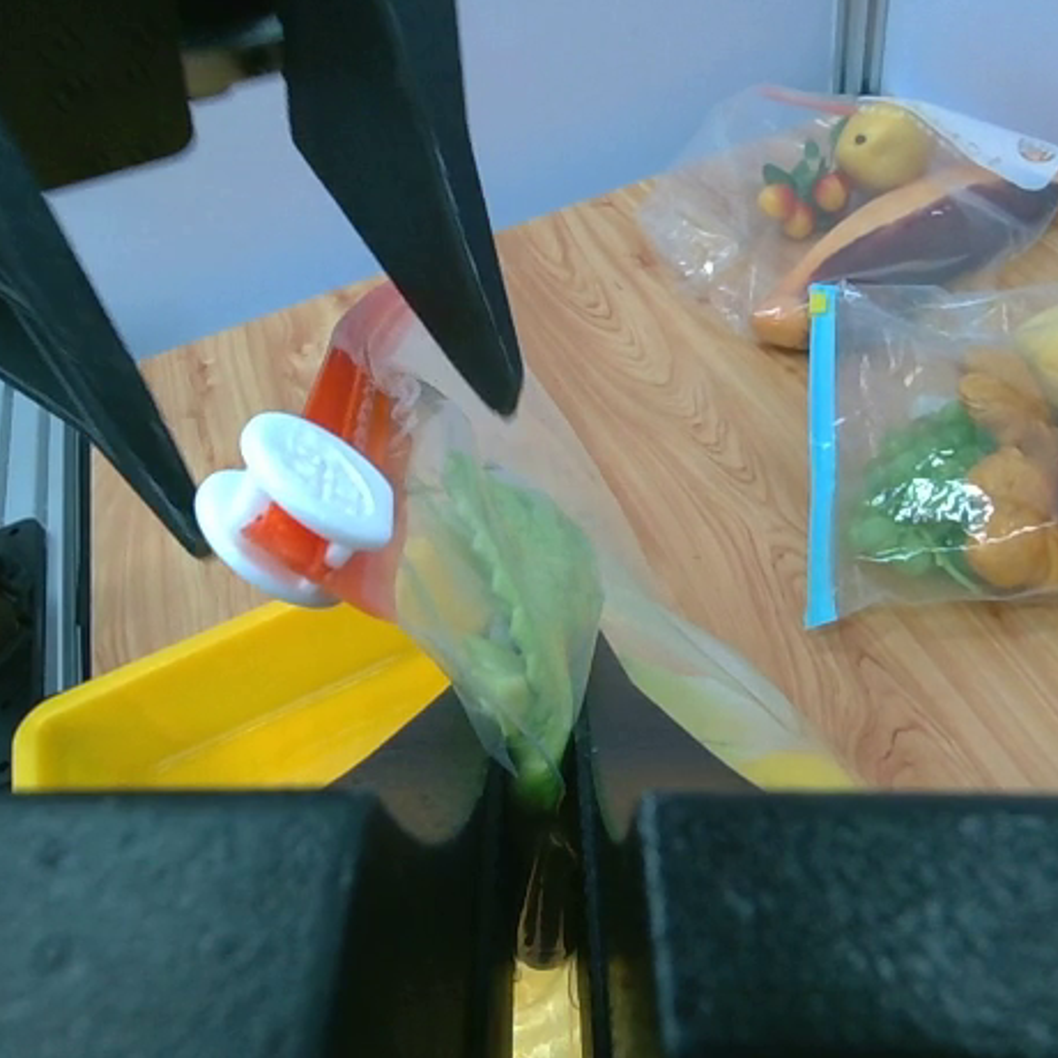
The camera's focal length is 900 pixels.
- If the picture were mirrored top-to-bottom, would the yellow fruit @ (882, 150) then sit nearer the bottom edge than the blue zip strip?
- Yes.
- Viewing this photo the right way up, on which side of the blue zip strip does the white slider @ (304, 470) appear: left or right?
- Left.
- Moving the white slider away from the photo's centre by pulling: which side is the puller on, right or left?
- Left.
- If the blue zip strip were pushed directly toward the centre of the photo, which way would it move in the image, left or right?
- Left.
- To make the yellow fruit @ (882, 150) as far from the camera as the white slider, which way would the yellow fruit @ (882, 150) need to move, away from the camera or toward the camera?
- Toward the camera.
